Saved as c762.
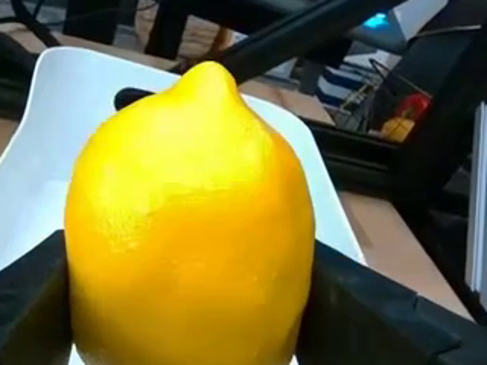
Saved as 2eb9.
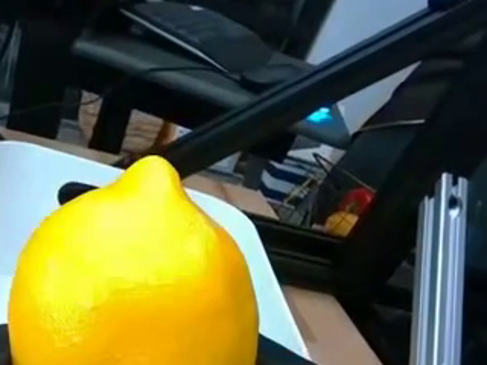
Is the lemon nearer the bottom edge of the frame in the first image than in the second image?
No
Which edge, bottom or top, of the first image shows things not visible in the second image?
Bottom
